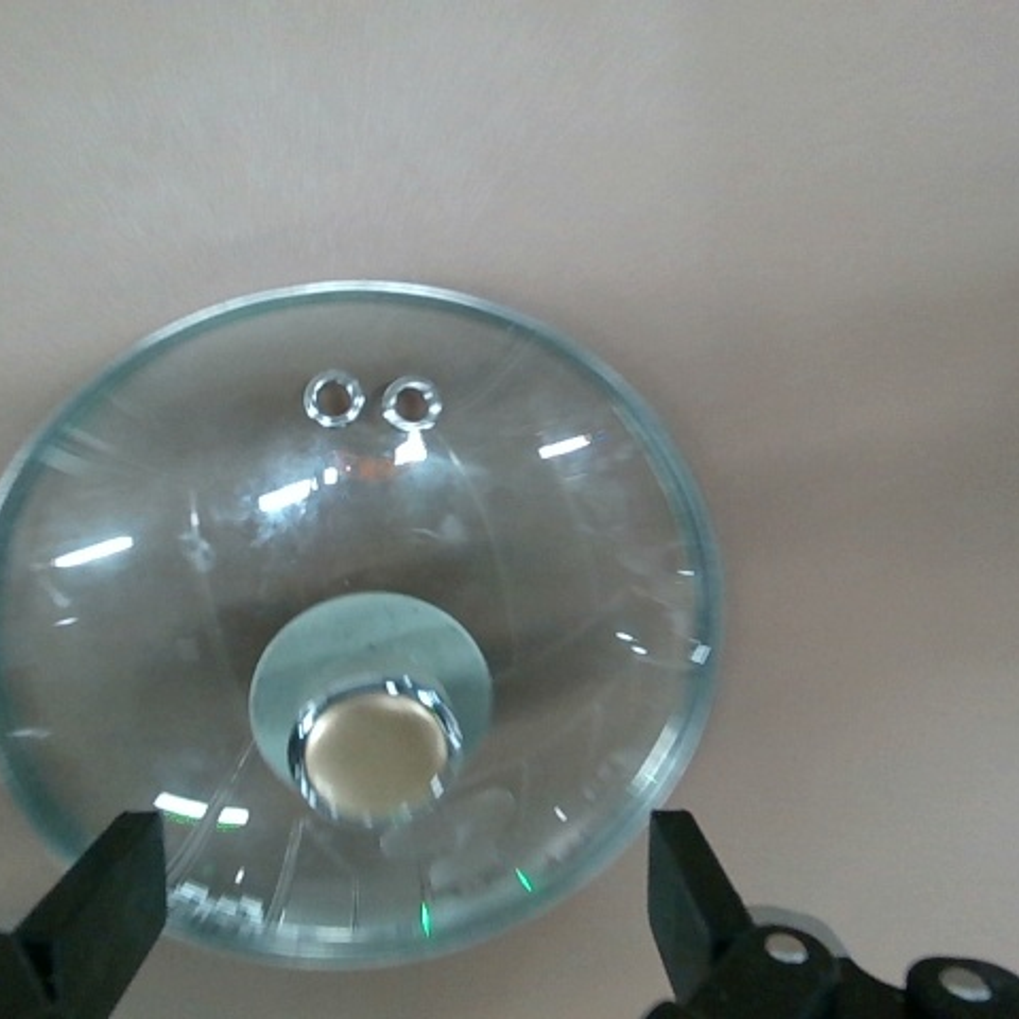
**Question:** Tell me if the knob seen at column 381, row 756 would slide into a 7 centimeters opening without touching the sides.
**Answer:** yes

